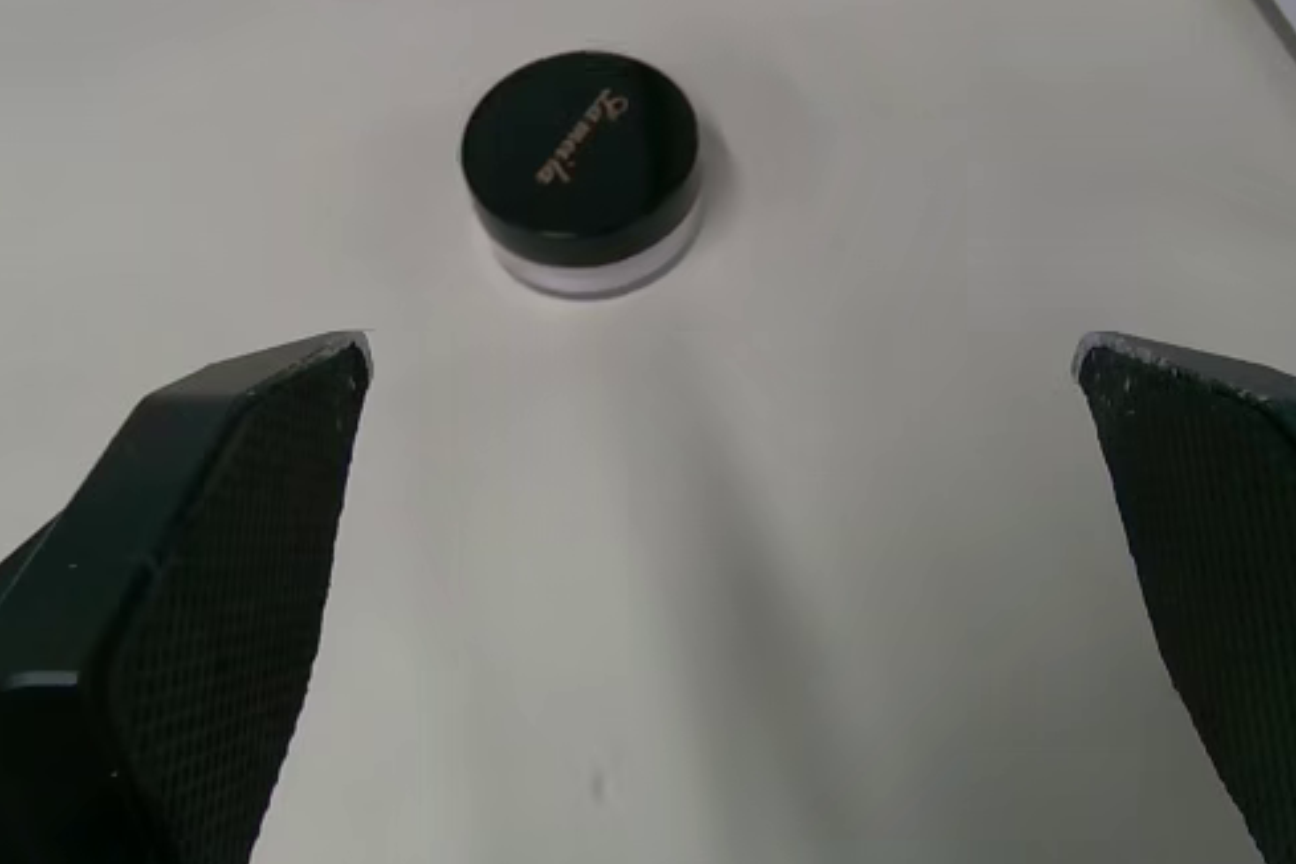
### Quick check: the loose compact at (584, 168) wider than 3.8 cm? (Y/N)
Y.

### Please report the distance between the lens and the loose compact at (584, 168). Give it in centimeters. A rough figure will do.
Close to 24 cm.

